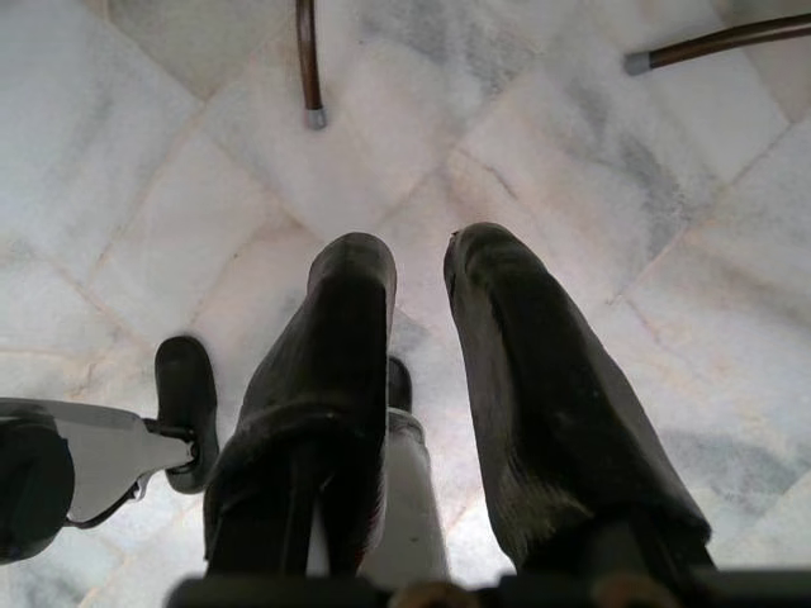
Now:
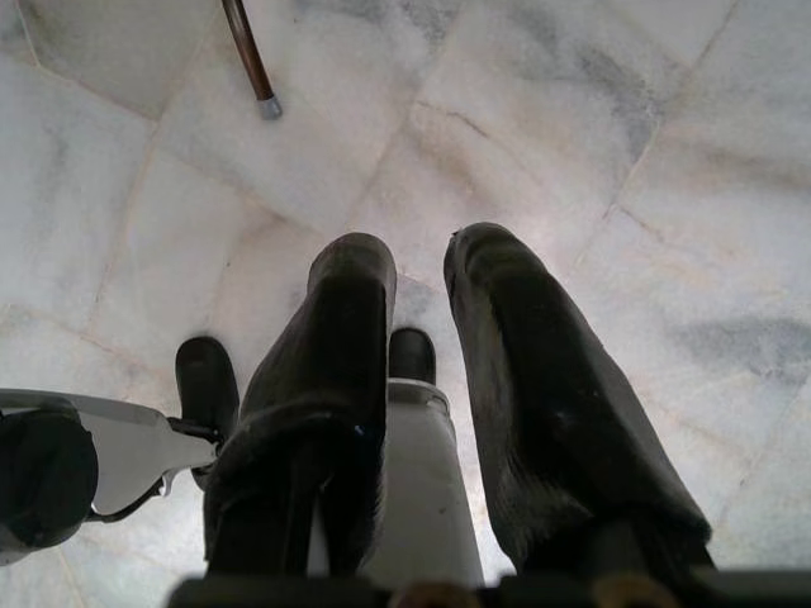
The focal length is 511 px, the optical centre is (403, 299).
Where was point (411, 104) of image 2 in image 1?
[451, 149]
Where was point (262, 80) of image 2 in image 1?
[315, 90]
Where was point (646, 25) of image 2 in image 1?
[694, 133]
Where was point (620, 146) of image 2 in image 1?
[640, 240]
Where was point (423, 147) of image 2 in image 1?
[452, 192]
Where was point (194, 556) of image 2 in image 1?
[127, 530]
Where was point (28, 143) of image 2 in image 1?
[76, 91]
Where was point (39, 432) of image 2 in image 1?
moved
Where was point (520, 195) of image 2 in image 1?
hidden
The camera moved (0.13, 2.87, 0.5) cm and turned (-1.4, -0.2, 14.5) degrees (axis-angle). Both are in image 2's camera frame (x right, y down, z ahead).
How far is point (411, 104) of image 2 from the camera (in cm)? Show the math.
In image 1: (451, 149)
Lens distortion: small
Without the rotation = (451, 149) rotated by (1.4, 0.2, -14.5) degrees = (412, 128)
Disparity in y = 128 - 104 = 24 px
Pixels from centre = 128 - 299 = -171 px
Depth = (focal length × move down - pixels from centre × move ahead) / disparity = (511 × 2.87 - (-171) × 0.5) / 24 = (1466.57 - (-85.5)) / 24 = 1552.07 / 24 = 64.7 cm
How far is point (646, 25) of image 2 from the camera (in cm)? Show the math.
In image 1: (694, 133)
Lens distortion: small
Without the rotation = (694, 133) rotated by (1.4, 0.2, -14.5) degrees = (646, 50)
Disparity in y = 50 - 25 = 25 px
Pixels from centre = 50 - 299 = -249 px
Depth = (focal length × move down - pixels from centre × move ahead) / disparity = (511 × 2.87 - (-249) × 0.5) / 25 = (1466.57 - (-124.5)) / 25 = 1591.07 / 25 = 63.6 cm
